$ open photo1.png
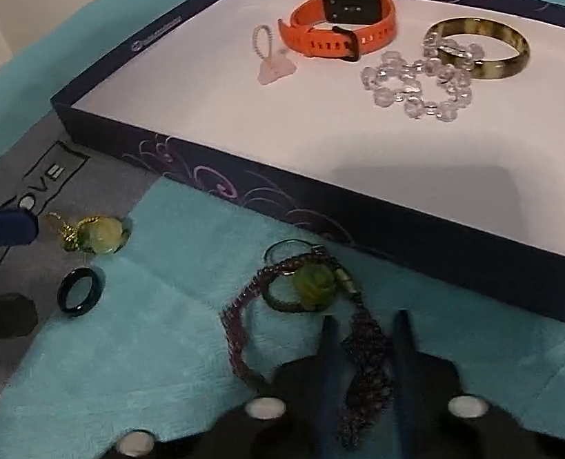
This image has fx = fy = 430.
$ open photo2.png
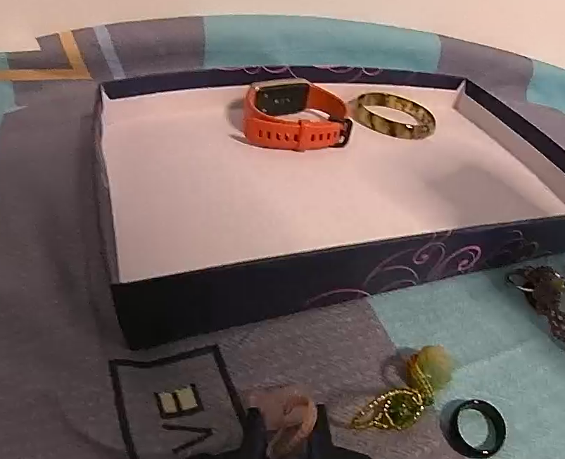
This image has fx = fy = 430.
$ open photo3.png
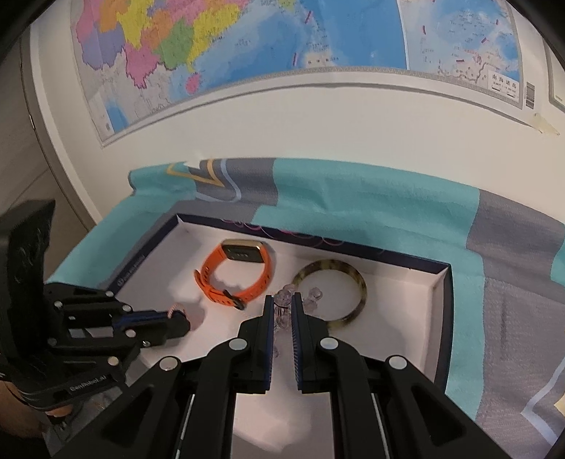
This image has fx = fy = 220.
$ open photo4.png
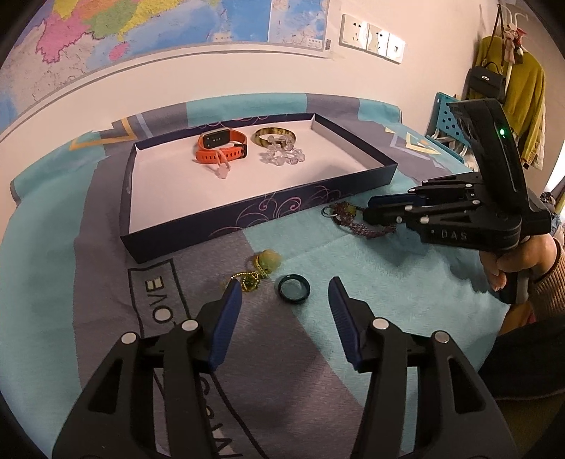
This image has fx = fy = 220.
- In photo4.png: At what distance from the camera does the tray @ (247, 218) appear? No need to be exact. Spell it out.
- Seventeen centimetres.
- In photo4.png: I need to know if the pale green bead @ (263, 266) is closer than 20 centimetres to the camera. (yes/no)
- Yes.
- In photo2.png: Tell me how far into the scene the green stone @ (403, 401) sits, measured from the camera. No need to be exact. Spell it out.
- Thirteen centimetres.
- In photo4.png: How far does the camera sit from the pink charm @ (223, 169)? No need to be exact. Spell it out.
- Twenty-three centimetres.
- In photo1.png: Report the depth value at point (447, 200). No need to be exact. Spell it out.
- Fifteen centimetres.
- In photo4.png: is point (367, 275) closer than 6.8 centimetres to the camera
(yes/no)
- No.
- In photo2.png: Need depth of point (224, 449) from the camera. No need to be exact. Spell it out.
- Twelve centimetres.
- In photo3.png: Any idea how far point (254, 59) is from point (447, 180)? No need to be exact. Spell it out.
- Twenty-six centimetres.
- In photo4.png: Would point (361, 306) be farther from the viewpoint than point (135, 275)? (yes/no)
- No.
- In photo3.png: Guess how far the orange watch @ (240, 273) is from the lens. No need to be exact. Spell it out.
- Twenty centimetres.
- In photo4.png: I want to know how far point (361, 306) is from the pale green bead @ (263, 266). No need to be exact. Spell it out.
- Eight centimetres.
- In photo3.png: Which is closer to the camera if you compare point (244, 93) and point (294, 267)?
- Point (294, 267).
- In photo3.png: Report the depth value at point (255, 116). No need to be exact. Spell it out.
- Twenty-six centimetres.
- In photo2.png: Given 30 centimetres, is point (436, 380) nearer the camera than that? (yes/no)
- Yes.
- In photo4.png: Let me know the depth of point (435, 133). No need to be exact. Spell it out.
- Seventy-one centimetres.
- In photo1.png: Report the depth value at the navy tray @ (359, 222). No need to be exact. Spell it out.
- Thirteen centimetres.
